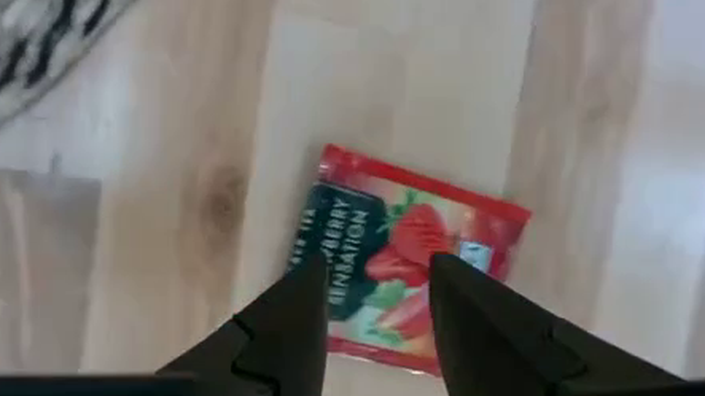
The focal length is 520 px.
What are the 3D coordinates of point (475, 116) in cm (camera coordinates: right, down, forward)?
(4.1, -2.8, 17.6)

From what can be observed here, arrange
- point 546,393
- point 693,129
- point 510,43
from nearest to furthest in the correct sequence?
point 546,393
point 510,43
point 693,129

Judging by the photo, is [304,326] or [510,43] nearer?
[304,326]

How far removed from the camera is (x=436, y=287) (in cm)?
10.0

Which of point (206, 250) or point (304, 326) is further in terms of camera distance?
point (206, 250)

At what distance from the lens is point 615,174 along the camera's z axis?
0.626ft

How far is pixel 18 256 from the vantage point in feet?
0.486

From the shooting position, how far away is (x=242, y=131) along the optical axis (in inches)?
6.25

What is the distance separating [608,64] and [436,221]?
0.277 feet

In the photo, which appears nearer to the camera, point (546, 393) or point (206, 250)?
point (546, 393)

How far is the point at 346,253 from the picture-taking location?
16.8cm

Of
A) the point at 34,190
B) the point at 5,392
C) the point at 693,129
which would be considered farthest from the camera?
the point at 693,129

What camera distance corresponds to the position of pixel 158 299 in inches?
6.26

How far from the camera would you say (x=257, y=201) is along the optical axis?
0.532 ft

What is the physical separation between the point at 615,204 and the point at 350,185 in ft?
0.330

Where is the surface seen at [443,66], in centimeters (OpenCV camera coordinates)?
(3.0, -4.4, 17.1)

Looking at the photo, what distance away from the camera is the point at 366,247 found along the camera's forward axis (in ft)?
0.557

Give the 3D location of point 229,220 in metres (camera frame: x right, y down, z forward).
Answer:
(-0.039, 0.007, 0.161)

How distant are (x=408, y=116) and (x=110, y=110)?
3.63 inches

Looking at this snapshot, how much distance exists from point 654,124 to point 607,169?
2.5 cm

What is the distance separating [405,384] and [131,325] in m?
0.094

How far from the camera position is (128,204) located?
153mm

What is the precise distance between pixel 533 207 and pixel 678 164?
62 millimetres
